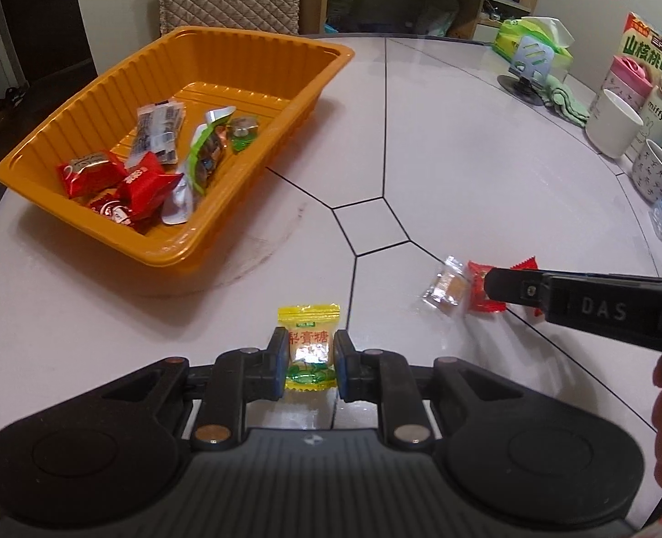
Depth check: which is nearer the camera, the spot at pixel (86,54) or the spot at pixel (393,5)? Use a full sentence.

Between the spot at pixel (86,54) and the spot at pixel (393,5), the one more in the foreground is the spot at pixel (393,5).

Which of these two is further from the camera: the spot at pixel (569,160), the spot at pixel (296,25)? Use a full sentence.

Ranking the spot at pixel (569,160) and the spot at pixel (296,25) by depth, the farther comes out as the spot at pixel (296,25).

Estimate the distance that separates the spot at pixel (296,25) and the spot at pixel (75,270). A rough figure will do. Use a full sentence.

Measured in 3D, the distance from the spot at pixel (296,25) to the spot at pixel (75,270) is 101 centimeters.

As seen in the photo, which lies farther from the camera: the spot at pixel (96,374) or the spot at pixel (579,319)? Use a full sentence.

Between the spot at pixel (96,374) and the spot at pixel (579,319), the one lying at greater depth is the spot at pixel (96,374).

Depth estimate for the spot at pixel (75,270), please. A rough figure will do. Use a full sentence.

The spot at pixel (75,270) appears at a camera distance of 20 centimeters.

